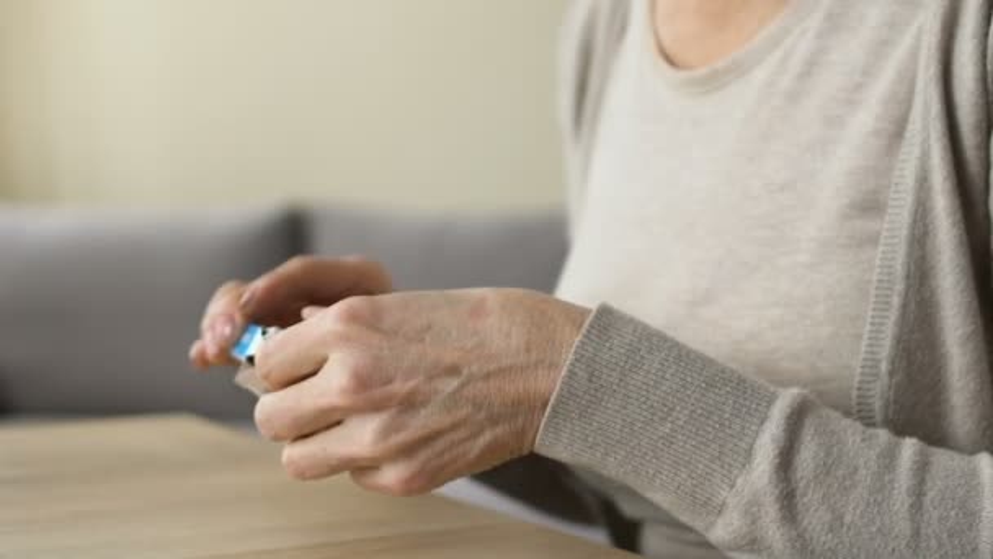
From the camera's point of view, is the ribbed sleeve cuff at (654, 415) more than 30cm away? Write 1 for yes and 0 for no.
1

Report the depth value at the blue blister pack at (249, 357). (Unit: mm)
789mm.

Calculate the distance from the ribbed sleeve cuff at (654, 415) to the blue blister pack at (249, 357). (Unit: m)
0.174m.

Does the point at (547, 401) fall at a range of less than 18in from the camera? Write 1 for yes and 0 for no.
0

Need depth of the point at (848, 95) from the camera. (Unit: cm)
85.3cm.

